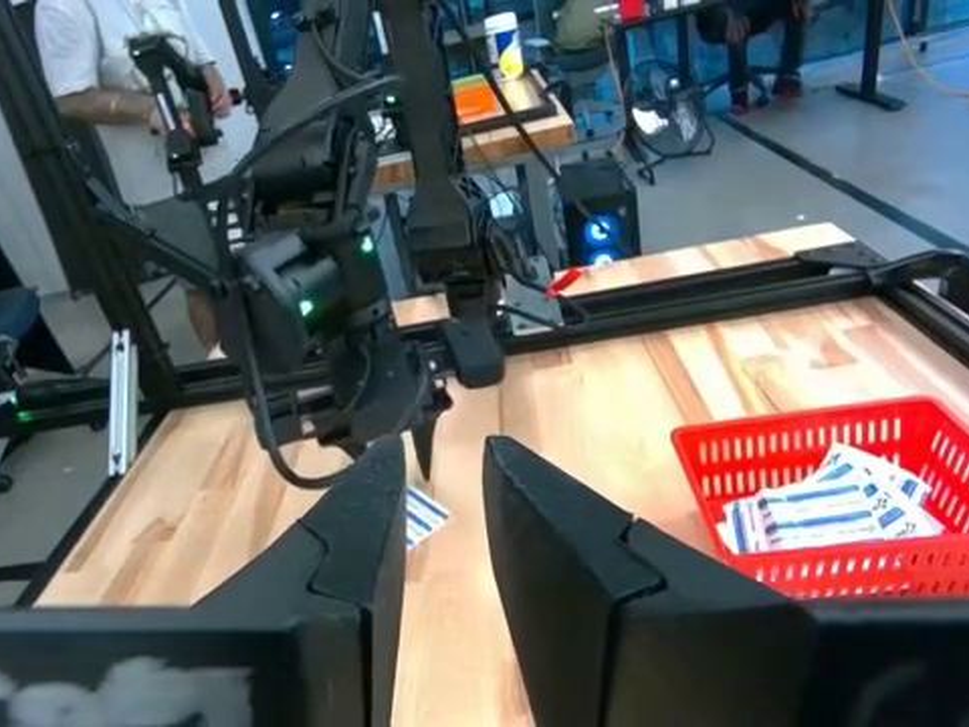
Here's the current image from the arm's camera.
**Question:** What translation of the gripper, in its own frame, lands the fingertips on the striped white-and-blue packet at x=854, y=503, in centimeters? Reply in plain English.
**Answer:** The fingertips need to go 24.8 centimetres to the right, 14.9 centimetres down and 21.8 centimetres forward.

**Question:** What's the forward offset of the red basket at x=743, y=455 from the fingertips along the tool axis, in centimeters? Reply in plain English.
**Answer:** Approx. 27.5 centimetres.

**Question:** L/R offset to the red basket from the tips, in centimeters? Reply in plain English.
**Answer:** Just about 21.3 centimetres to the right.

